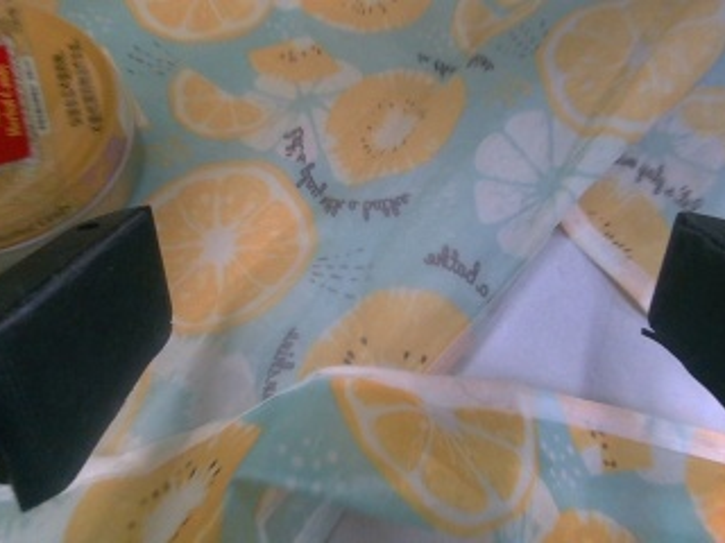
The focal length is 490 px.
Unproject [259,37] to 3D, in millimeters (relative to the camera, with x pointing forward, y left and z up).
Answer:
(164, 34, 78)

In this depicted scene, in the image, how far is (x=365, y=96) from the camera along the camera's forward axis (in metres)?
0.15

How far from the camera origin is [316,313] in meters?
0.13

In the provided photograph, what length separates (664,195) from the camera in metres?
0.14

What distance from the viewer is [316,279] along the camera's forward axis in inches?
5.16

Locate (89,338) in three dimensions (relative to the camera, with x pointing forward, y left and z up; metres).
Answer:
(0.069, 0.038, -0.009)

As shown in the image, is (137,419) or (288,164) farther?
(288,164)

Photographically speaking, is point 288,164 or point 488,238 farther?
point 288,164

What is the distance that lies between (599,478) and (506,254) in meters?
0.06

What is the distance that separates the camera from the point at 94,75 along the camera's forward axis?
0.427 feet

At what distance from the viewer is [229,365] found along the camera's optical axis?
123mm

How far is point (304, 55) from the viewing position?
6.38 inches

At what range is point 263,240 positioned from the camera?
0.452 feet

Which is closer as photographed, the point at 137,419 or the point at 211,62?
the point at 137,419

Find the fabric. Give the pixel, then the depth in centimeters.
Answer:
(372, 227), 13.3 centimeters

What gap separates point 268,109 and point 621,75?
4.00 inches

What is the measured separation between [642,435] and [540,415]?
2.9 cm

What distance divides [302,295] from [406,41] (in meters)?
0.09
